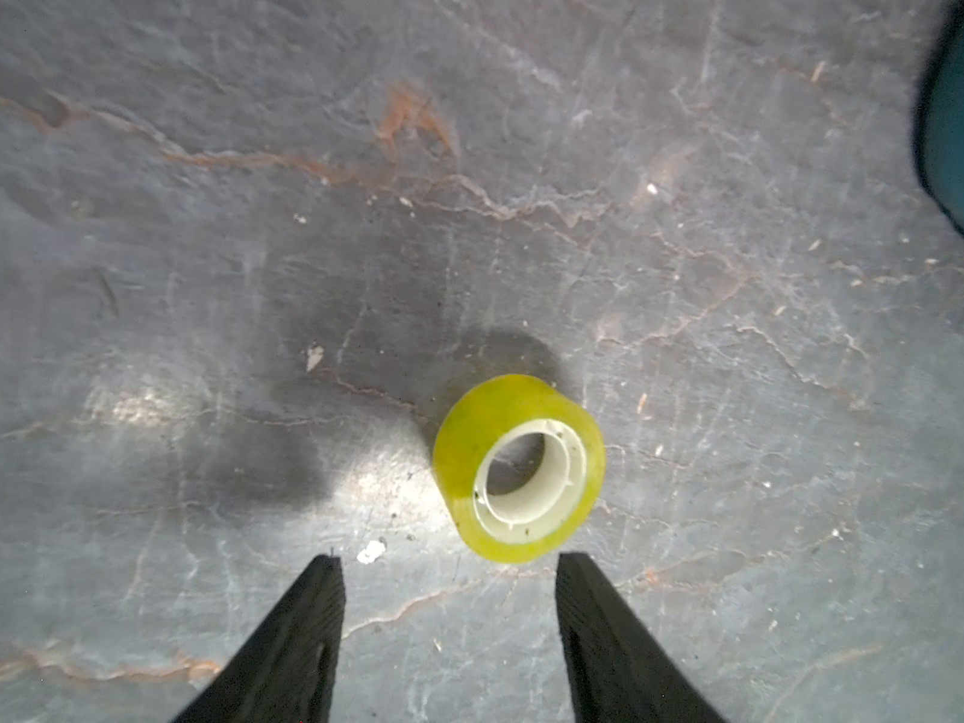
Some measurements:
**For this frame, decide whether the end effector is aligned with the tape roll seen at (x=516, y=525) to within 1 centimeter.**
No

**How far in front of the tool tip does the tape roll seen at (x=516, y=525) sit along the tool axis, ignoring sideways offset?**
2.2 centimeters

